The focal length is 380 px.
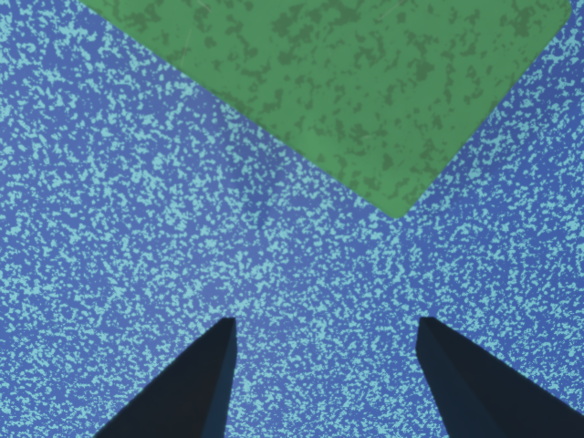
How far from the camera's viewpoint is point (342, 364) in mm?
140

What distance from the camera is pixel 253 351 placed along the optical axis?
5.37 inches

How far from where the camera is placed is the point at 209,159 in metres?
0.111

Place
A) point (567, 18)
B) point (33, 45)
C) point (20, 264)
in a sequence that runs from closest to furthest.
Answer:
point (567, 18) < point (33, 45) < point (20, 264)

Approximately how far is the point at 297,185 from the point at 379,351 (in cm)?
7.0

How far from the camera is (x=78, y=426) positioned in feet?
0.475

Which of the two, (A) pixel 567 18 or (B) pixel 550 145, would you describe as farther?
(B) pixel 550 145

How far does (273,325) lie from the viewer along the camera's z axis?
133 millimetres

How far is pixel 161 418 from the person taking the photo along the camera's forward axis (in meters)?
0.061

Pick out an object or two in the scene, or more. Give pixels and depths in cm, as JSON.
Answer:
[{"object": "sponge", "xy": [353, 74], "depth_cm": 7.9}]

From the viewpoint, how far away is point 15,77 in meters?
0.101

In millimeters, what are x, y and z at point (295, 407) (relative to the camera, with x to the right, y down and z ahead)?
(1, 73, 147)

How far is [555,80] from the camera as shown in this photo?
0.355 feet

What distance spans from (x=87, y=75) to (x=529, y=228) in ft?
0.463

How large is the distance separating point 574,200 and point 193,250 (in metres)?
0.123

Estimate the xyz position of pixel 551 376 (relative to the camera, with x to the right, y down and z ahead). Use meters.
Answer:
(0.101, 0.061, 0.147)

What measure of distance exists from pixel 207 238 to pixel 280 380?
0.205ft
